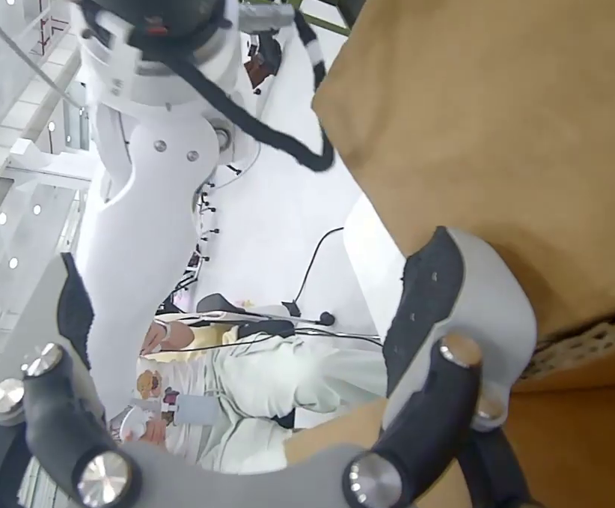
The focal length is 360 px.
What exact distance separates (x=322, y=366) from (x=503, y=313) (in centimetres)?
68.2

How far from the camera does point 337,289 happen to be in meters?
1.583

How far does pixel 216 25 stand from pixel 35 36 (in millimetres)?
7282

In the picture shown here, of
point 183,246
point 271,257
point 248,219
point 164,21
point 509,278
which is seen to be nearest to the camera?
point 509,278

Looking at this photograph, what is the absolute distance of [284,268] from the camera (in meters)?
2.107

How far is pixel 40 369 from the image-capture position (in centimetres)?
6.7

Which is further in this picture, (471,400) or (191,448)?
(191,448)

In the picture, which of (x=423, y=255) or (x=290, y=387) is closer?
(x=423, y=255)

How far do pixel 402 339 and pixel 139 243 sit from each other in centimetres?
19.7

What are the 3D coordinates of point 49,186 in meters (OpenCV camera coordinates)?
(-4.157, -1.069, 5.067)

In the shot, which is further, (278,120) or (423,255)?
(278,120)

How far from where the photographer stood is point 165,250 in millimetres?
243

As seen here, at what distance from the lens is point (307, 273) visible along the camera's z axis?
6.054ft

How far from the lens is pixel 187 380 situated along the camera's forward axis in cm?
95.9

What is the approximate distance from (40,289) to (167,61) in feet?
0.310

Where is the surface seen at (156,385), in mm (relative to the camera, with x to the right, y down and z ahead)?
(-404, 351, 907)

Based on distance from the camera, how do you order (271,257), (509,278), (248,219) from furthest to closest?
(248,219)
(271,257)
(509,278)

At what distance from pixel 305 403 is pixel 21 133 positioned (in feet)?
21.277

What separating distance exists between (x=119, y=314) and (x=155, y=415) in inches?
29.51

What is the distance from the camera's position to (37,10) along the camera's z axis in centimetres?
485.1

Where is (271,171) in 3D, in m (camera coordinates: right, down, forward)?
(-0.281, -0.591, 2.561)

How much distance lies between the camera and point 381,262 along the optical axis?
40.1 centimetres

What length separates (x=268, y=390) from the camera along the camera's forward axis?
2.585ft
